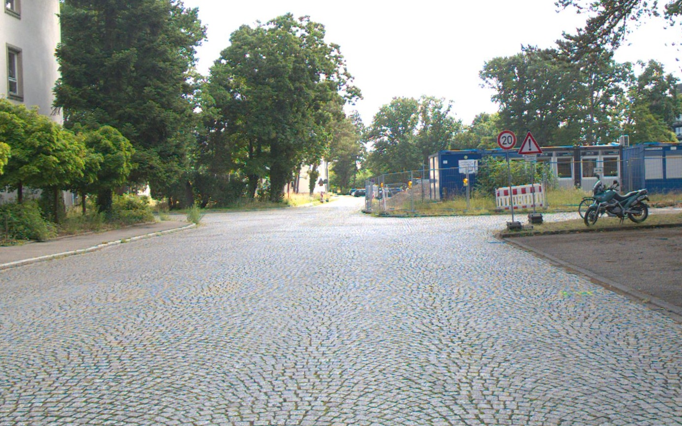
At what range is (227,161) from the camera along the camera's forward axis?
237ft

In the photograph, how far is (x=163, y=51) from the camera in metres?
36.1

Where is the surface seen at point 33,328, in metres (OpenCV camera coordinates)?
(-3.43, 1.22, 9.11)

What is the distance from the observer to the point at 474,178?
41.8 m

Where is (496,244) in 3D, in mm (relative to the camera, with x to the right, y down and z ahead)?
(4204, 804, 21442)

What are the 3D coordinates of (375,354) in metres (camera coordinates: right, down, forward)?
(0.31, 1.22, 7.25)

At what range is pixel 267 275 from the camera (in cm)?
1402

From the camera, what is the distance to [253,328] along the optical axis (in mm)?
8898

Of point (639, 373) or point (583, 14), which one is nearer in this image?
point (639, 373)

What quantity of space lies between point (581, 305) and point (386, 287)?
3.05 meters

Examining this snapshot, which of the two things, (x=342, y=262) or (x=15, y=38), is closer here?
(x=342, y=262)

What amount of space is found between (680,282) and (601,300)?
2.01 meters

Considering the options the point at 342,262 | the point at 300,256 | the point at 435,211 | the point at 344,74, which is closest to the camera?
the point at 342,262

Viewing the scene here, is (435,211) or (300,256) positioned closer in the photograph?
(300,256)

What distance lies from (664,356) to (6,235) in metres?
23.7

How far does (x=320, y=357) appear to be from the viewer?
7.24 meters

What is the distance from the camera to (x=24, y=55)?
36536 mm

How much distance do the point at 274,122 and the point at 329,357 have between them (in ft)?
215

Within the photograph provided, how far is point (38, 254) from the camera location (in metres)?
22.5

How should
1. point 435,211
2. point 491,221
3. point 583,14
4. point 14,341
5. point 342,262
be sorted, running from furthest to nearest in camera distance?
point 435,211 → point 491,221 → point 583,14 → point 342,262 → point 14,341

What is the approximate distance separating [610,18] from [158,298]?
66.8ft

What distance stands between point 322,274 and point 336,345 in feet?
20.7

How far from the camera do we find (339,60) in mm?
75413
